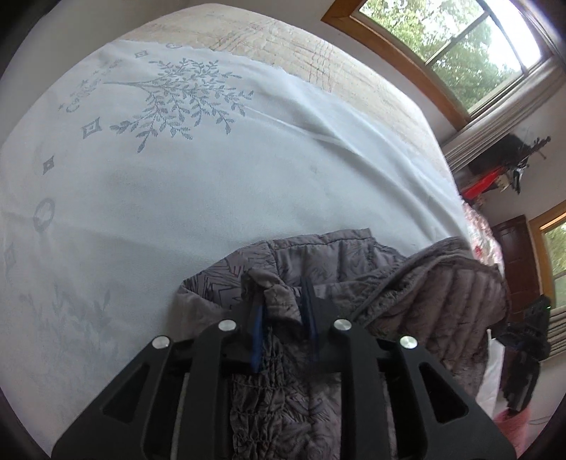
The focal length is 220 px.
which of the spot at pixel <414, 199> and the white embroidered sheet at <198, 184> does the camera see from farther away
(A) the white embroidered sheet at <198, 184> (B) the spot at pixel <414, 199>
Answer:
(B) the spot at pixel <414, 199>
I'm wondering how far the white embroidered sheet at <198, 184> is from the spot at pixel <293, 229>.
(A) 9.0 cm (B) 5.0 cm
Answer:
(A) 9.0 cm
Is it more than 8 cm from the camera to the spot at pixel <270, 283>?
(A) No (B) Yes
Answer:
(B) Yes
